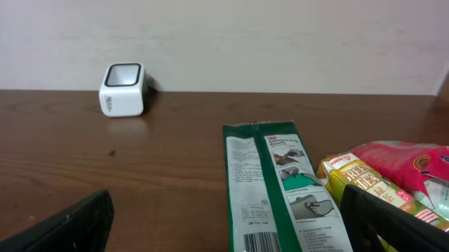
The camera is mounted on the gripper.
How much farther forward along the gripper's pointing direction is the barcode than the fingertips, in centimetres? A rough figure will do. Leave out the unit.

9

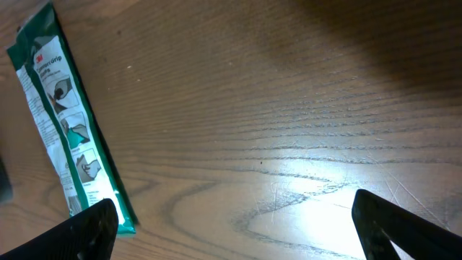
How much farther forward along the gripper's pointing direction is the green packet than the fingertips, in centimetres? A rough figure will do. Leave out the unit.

24

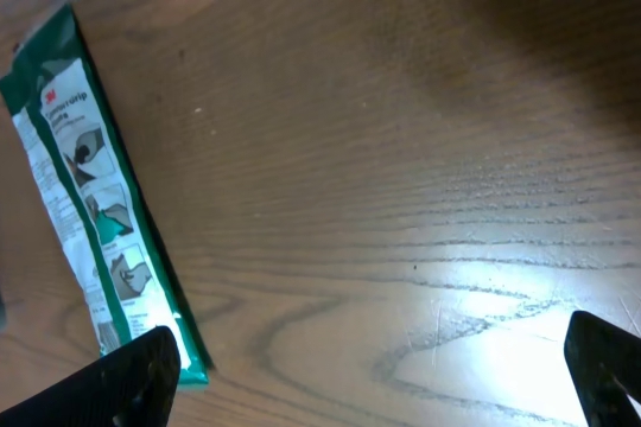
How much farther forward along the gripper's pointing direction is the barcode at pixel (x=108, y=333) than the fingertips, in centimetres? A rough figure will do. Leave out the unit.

19

